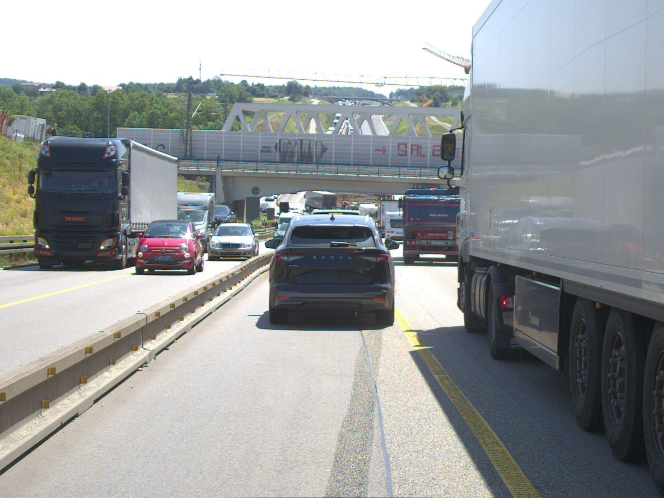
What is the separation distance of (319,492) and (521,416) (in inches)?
142

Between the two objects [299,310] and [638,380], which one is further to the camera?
[299,310]

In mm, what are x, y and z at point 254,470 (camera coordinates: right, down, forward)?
(-473, 1340, 8652)

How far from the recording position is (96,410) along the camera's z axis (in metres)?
11.0

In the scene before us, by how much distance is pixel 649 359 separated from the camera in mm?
8857

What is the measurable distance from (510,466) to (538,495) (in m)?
0.95

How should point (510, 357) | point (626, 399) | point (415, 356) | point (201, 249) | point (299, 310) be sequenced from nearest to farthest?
1. point (626, 399)
2. point (510, 357)
3. point (415, 356)
4. point (299, 310)
5. point (201, 249)

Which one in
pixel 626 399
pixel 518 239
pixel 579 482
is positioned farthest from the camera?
pixel 518 239

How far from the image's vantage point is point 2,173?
75.7 meters

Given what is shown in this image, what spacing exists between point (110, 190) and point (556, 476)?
114ft

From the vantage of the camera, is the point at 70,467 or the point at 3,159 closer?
the point at 70,467

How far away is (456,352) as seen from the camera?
16.7 m

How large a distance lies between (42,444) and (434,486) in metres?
2.59

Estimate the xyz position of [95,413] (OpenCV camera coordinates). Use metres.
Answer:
(-1.83, 1.27, 11.02)

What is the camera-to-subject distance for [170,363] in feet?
49.1

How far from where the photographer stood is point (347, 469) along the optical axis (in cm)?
870

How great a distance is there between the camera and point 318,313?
64.5 ft

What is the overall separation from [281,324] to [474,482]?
12.0 meters

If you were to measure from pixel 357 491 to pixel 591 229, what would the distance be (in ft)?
9.64

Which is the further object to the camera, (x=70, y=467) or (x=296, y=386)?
(x=296, y=386)

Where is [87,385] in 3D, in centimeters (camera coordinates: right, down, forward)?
(-192, 106, 1115)

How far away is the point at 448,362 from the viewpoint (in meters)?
15.5

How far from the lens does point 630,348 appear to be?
30.5 feet
